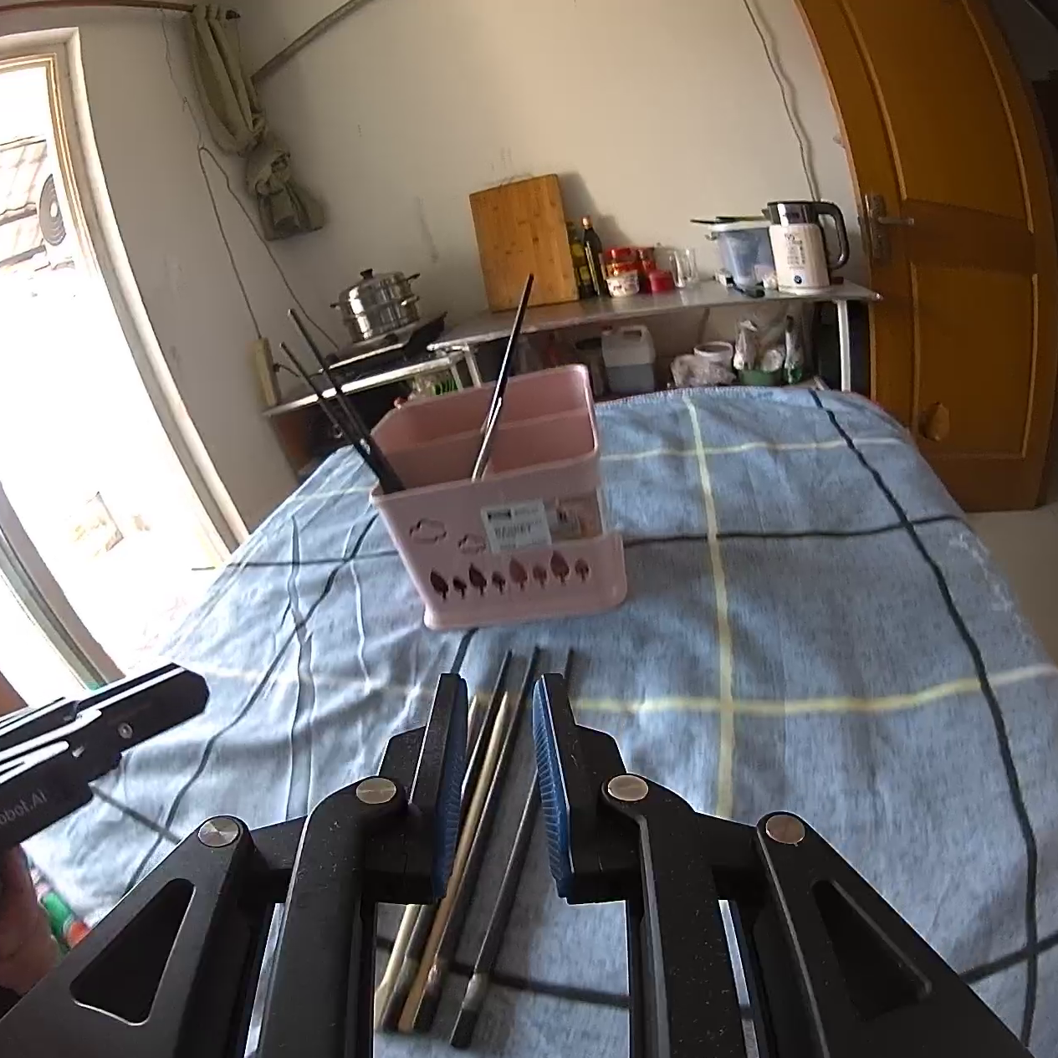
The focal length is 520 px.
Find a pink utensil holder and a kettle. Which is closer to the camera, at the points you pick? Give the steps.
Pink utensil holder: pixel (515, 545), depth ≈ 32.4 cm
Kettle: pixel (803, 262), depth ≈ 89.8 cm
Comparison: 32.4 < 89.8
Answer: pink utensil holder
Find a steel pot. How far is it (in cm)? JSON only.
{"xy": [380, 304], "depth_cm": 140.8}
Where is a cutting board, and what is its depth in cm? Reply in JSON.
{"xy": [520, 217], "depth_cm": 137.2}
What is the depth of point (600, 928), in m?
0.173
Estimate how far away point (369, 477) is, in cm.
65.6
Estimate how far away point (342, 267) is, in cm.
165.6
